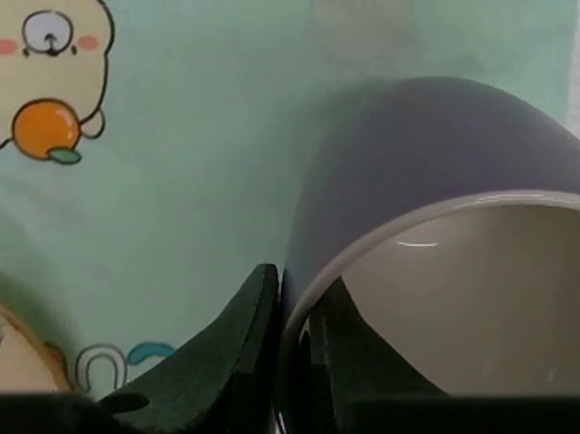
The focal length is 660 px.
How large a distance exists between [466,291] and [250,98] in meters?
0.106

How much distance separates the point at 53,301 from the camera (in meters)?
0.274

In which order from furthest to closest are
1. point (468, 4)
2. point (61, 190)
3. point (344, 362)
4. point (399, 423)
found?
point (61, 190) > point (468, 4) > point (344, 362) > point (399, 423)

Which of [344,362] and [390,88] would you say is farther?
[390,88]

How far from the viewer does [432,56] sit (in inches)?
8.92

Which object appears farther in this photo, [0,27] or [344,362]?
[0,27]

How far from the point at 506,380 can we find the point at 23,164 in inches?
7.54

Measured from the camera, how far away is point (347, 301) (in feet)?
0.378

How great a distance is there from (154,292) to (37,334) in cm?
5.5

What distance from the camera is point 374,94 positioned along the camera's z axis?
23.3 cm

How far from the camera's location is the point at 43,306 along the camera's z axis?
0.903 ft

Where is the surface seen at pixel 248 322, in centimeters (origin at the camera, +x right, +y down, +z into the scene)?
(-0.6, 1.7, 10.5)

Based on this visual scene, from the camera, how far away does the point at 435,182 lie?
120mm

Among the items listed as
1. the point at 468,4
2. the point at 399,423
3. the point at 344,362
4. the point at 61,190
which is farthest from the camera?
the point at 61,190

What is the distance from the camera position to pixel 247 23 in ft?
0.753

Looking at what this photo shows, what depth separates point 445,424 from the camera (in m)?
0.033

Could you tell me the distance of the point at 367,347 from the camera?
94 millimetres

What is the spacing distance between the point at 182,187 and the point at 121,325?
67 mm

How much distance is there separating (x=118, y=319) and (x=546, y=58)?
195mm

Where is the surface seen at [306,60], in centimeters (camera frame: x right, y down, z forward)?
(0.6, -5.6, 23.2)

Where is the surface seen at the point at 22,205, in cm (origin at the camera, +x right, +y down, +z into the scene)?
(-10.5, -0.5, 26.2)

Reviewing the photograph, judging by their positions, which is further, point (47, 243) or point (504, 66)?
point (47, 243)

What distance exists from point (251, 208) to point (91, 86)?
7.5cm
